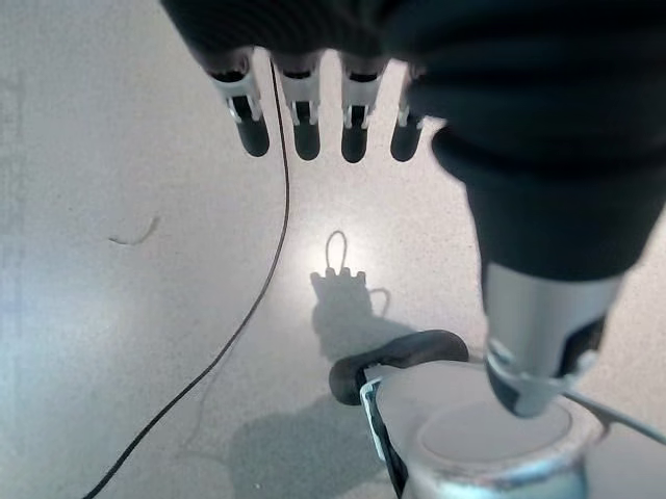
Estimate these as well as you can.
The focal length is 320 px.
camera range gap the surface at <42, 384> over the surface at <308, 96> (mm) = 306
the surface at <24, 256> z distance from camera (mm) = 496
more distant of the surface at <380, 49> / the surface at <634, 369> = surface at <634, 369>
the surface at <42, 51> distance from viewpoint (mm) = 566
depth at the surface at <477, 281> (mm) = 477
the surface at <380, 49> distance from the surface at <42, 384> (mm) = 618
